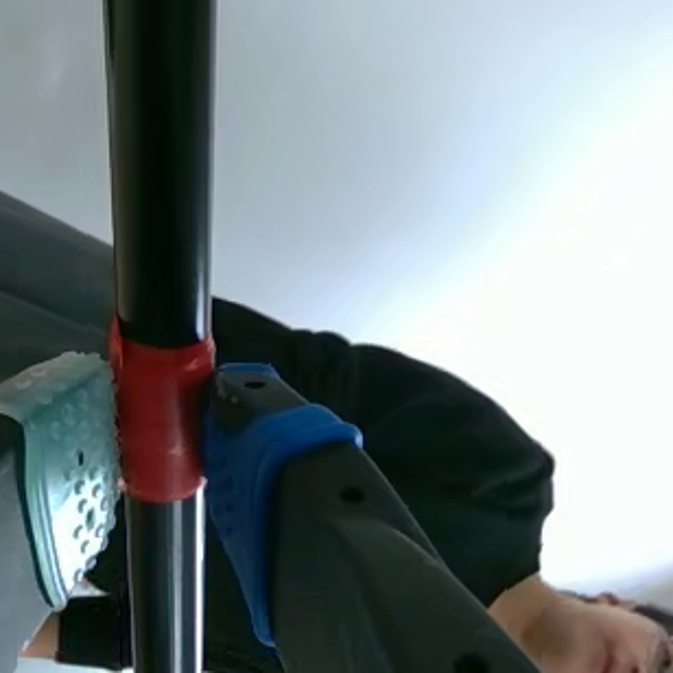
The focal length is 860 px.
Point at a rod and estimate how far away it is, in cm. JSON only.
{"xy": [156, 110], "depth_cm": 10.1}
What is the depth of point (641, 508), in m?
1.94
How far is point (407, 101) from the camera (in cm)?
135.1
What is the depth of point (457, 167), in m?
1.41
